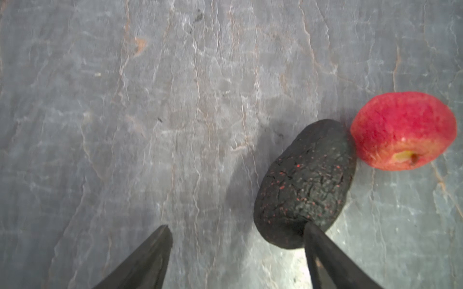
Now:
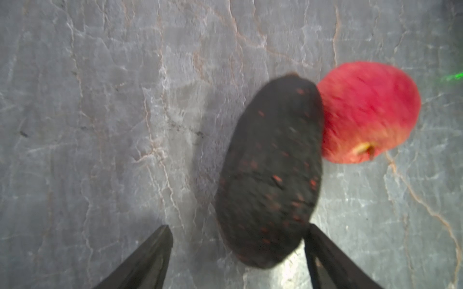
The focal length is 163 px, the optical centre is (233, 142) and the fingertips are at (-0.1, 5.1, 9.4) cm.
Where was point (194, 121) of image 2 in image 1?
[277, 125]
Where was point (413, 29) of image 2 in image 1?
out of view
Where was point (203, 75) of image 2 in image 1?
[286, 90]
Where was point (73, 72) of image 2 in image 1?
[194, 79]
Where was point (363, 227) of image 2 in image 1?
[411, 232]
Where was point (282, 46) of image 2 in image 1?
[350, 74]
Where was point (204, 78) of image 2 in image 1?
[287, 94]
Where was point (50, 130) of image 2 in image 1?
[177, 119]
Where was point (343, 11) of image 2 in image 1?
[403, 49]
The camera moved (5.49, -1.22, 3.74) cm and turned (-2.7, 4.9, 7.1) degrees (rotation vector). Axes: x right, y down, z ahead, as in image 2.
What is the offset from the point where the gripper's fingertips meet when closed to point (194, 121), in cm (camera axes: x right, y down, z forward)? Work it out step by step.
In image 1: (277, 125)
Lens distortion: small
Without the rotation = (277, 125) rotated by (2.7, -4.9, -7.1) degrees = (260, 113)
Disparity in x = 260 - 194 = 66 px
Pixels from centre = 260 - 233 = 27 px
Depth = (focal length · move right - pixels from centre · move ahead) / disparity = (163 · 5.49 - 27 · 3.74) / 66 = (894.87 - 100.98) / 66 = 793.89 / 66 = 12.0 cm
Right of the camera = (x - centre x) · depth / focal length = (194 - 233) · 12.0 / 163 = -2.9 cm
Down from the camera = (y - centre y) · depth / focal length = (121 - 142) · 12.0 / 163 = -1.5 cm
Offset = (right, down, depth) - fingertips = (-2.9, -1.5, 12.0) - (-0.1, 5.1, 9.4) = (-2.8, -6.6, 2.6) cm
Is that point where the fingertips would close? no
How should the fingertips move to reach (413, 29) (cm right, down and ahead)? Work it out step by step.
In image 1: out of view, so can't triangulate
Estimated depth ≈ 15.0 cm
Right of the camera ≈ 16.6 cm
Down from the camera ≈ -9.9 cm
Offset = (right, down, depth) - fingertips = (16.6, -9.9, 15.0) - (-0.1, 5.1, 9.4) = (16.7, -15.0, 5.6) cm
Is that point where the fingertips would close? no
